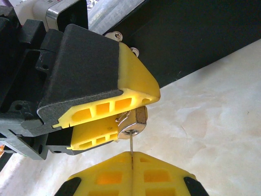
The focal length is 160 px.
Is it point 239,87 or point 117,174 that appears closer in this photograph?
point 117,174

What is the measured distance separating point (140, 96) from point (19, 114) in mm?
58

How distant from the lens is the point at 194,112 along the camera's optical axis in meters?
0.14

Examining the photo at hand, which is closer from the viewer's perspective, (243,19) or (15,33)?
(15,33)

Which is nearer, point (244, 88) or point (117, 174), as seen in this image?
point (117, 174)

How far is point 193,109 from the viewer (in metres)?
0.14

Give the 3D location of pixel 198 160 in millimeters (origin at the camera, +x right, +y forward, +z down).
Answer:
(49, 115, 44)

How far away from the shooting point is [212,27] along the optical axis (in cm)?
13.0

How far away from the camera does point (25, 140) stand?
89 millimetres

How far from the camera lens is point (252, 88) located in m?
0.12

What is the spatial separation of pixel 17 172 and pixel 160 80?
344 millimetres

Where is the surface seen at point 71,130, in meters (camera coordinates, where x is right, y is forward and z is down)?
(-0.043, 0.116, 0.022)

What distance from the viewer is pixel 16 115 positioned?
0.07 metres

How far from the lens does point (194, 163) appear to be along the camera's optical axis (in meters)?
0.12

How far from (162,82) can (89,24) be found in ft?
0.39

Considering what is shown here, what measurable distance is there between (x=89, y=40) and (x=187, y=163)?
0.11 meters

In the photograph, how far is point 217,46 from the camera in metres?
0.14
